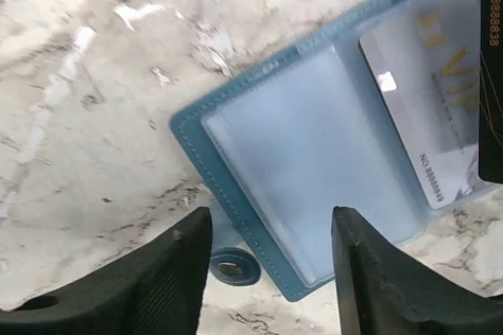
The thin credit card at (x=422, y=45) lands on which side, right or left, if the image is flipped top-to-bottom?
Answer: Right.
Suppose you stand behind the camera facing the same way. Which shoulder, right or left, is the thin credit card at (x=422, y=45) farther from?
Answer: Left.
